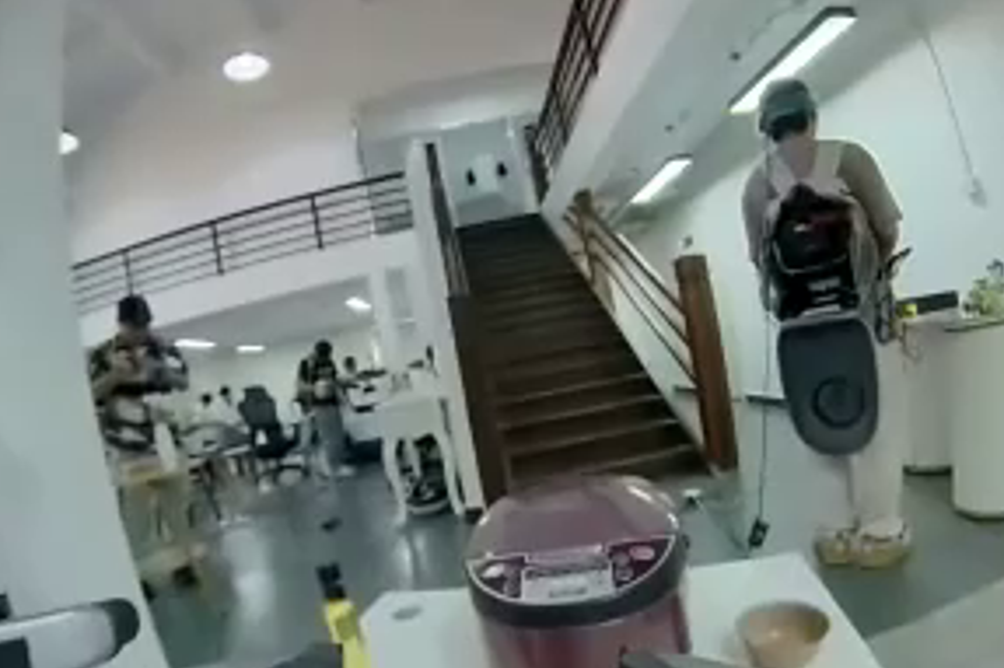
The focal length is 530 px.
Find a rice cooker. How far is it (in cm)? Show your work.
Pixel: (575, 568)
Endpoints: (474, 601), (680, 601)
Size in the image = 680 - 474 = 206 px
Actual size: about 20.5 cm
Depth = focal length * actual size / size in the image = 530 * 20.5 / 206 = 52.7 cm
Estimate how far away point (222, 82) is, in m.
6.57
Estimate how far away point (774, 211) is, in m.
1.44
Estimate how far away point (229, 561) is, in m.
3.16
